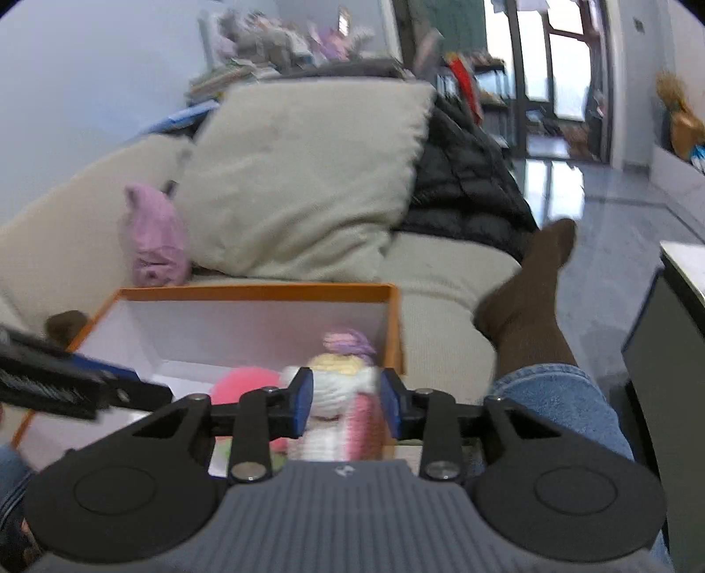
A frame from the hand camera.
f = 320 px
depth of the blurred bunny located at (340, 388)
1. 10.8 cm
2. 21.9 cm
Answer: 2
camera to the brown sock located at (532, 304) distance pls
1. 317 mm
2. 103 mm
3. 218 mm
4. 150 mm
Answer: 1
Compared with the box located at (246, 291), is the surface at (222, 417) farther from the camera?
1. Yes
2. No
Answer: 2
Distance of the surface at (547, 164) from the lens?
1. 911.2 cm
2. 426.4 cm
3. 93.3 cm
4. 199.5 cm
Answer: 4
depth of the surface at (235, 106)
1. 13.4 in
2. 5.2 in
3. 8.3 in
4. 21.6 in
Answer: 4
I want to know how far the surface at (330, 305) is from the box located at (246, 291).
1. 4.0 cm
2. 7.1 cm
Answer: 2
